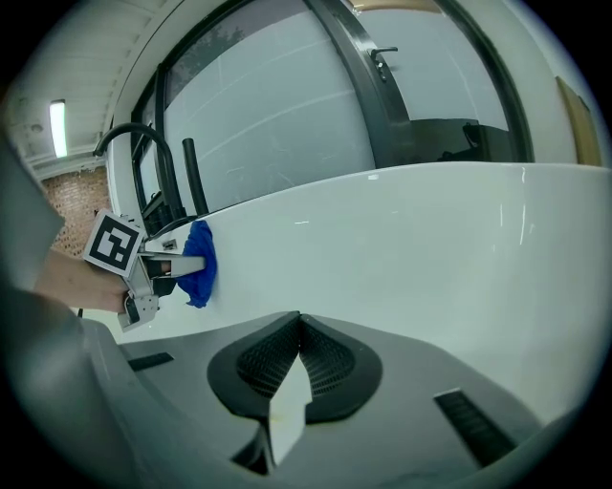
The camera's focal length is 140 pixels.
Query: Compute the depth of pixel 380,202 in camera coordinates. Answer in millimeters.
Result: Roughly 146 mm
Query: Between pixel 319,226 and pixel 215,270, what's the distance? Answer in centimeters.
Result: Roughly 21.5 cm
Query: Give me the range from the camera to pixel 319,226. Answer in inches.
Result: Roughly 6.8 in
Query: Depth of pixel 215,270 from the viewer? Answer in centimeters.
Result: Roughly 24.7 cm
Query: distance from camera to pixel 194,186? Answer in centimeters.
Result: Roughly 26.2 cm
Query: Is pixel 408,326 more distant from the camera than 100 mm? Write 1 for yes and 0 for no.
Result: 1
